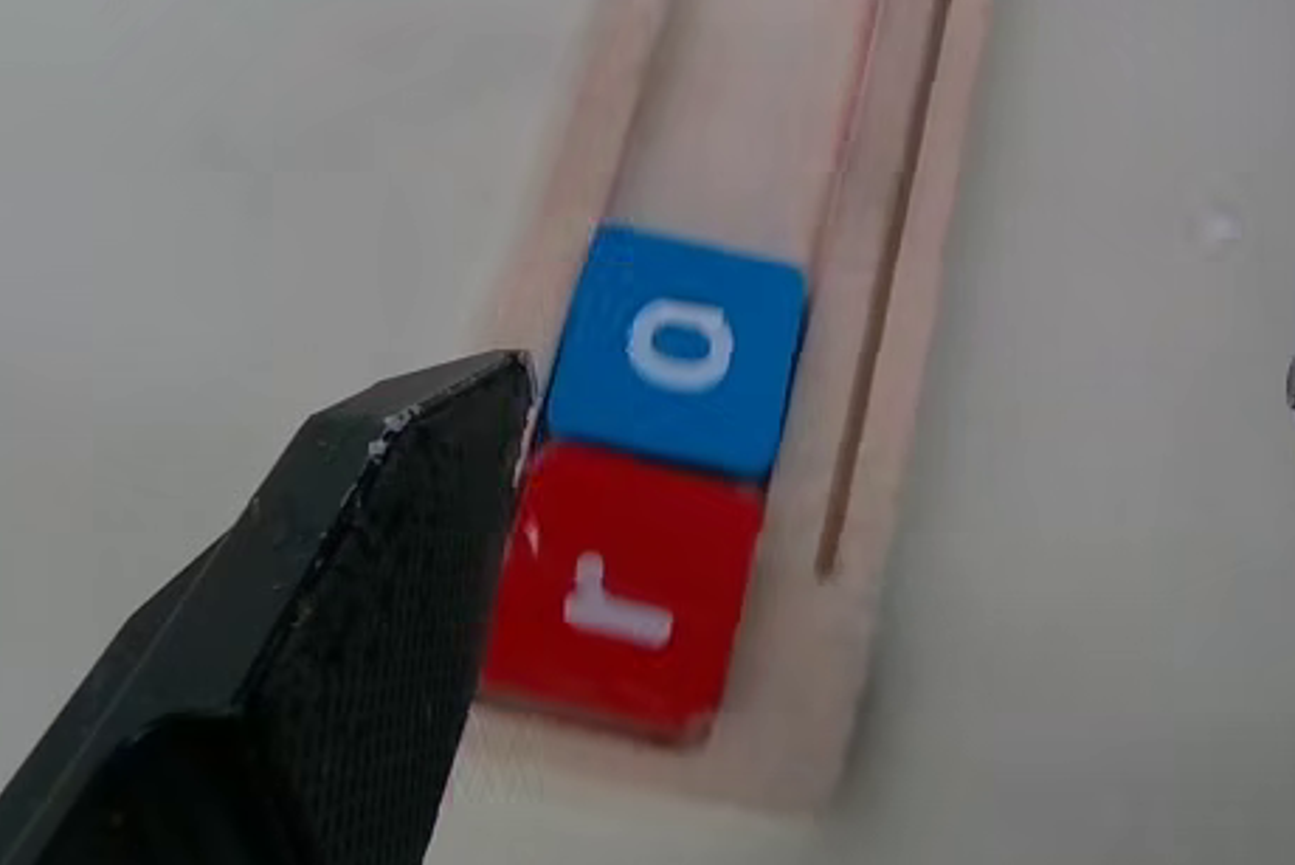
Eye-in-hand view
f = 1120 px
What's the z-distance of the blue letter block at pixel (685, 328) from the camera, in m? About 0.151 meters from the camera.
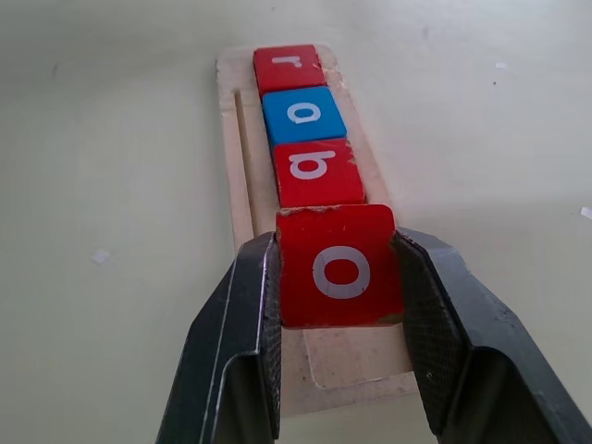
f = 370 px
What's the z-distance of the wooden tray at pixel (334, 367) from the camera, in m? About 0.112 meters from the camera.
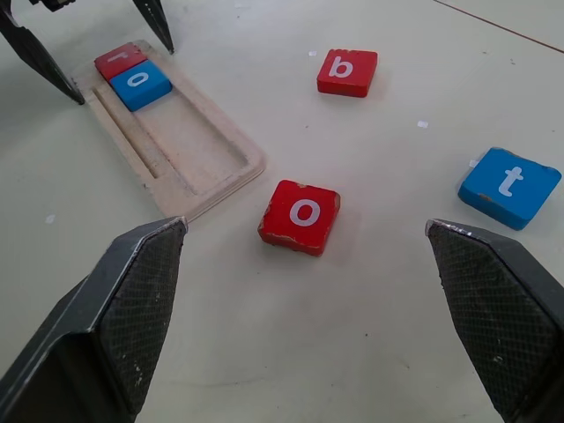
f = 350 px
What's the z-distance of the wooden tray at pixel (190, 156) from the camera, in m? About 0.202 meters from the camera.
